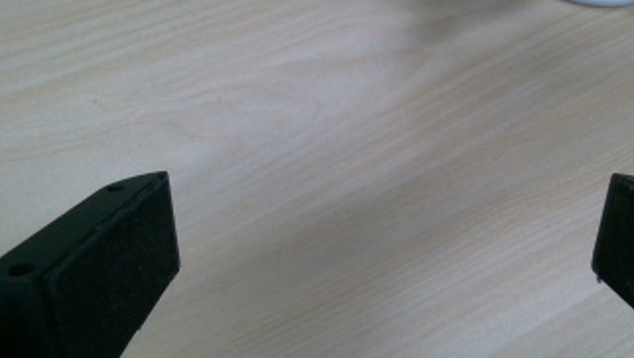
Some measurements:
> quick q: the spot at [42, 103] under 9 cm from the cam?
No.
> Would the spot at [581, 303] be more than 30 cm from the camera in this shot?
No.
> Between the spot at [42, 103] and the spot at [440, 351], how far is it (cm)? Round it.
Just about 20 cm.
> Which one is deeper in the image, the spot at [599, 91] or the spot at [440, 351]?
The spot at [599, 91] is more distant.
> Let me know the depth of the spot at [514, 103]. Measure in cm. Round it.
20 cm from the camera.
